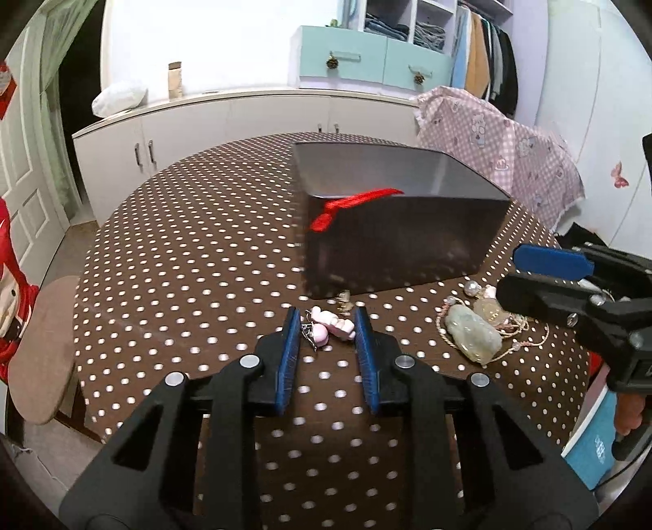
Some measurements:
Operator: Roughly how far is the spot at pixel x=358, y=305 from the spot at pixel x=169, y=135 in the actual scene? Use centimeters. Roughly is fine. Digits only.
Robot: 98
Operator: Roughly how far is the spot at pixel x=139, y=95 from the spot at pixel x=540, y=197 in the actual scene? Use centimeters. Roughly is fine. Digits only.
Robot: 195
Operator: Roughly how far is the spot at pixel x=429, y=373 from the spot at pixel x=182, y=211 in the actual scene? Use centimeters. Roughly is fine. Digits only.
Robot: 24
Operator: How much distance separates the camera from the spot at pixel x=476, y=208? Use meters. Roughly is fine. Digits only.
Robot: 0.13
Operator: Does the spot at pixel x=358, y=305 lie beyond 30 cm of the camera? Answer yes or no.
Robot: no
